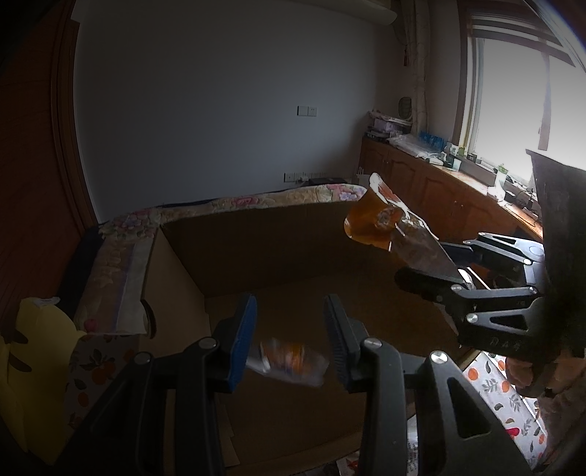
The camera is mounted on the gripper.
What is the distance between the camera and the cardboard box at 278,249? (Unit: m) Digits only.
0.28

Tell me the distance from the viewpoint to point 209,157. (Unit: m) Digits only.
1.60

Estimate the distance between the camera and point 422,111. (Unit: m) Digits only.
1.44

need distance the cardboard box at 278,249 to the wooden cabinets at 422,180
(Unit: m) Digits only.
1.52

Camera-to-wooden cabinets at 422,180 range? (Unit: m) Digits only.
1.38

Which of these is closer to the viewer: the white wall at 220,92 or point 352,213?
point 352,213

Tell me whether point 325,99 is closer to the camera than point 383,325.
No

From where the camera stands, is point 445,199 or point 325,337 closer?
point 325,337

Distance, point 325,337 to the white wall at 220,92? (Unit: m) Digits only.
1.73

